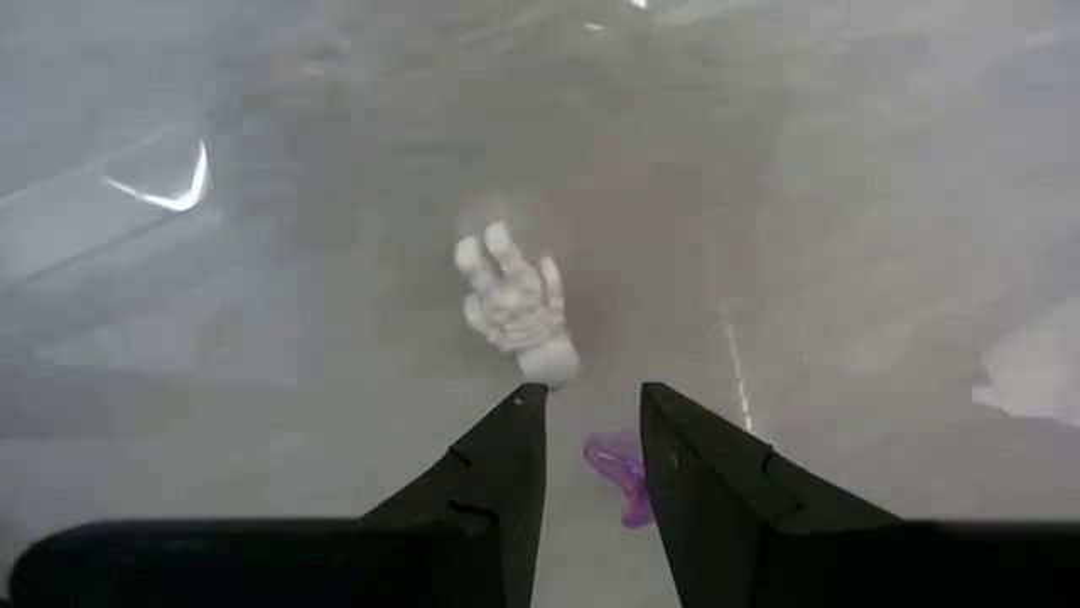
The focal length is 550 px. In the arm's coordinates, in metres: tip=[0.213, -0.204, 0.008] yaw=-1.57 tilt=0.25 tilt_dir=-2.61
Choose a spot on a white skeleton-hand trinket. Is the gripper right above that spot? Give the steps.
White skeleton-hand trinket: at (513, 309)
Spot straight below the gripper: (582, 361)
Error right in the picture ≈ -0.015 m
Error up in the picture ≈ 0.020 m
Picture right, in the arm's axes = (cos(yaw), sin(yaw)) = (cos(-1.57), sin(-1.57)) = (0.001, -1.000)
Picture up, in the arm's axes = (-sin(yaw), cos(yaw)) = (1.000, 0.001)
Move = error right × picture right + error up × picture up = -0.015 × (0.001, -1.000) + 0.020 × (1.000, 0.001) = (0.020, 0.015) m
New position = tip + move = (0.213, -0.204) + (0.020, 0.015) = (0.233, -0.189) m
Length of the move = √(0.020² + 0.015²) = 0.025 m
Lined up (within 0.02 m)? 0.025 ≥ 0.02, so no
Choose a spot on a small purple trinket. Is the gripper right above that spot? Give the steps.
Small purple trinket: at (621, 477)
Spot straight below the gripper: (582, 361)
Error right in the picture ≈ 0.012 m
Error up in the picture ≈ -0.039 m
Picture right, in the arm's axes = (cos(yaw), sin(yaw)) = (cos(-1.57), sin(-1.57)) = (0.001, -1.000)
Picture up, in the arm's axes = (-sin(yaw), cos(yaw)) = (1.000, 0.001)
Move = error right × picture right + error up × picture up = 0.012 × (0.001, -1.000) + (-0.039) × (1.000, 0.001) = (-0.039, -0.012) m
New position = tip + move = (0.213, -0.204) + (-0.039, -0.012) = (0.174, -0.216) m
Length of the move = √((-0.039)² + (-0.012)²) = 0.041 m
Lined up (within 0.02 m)? 0.041 ≥ 0.02, so no
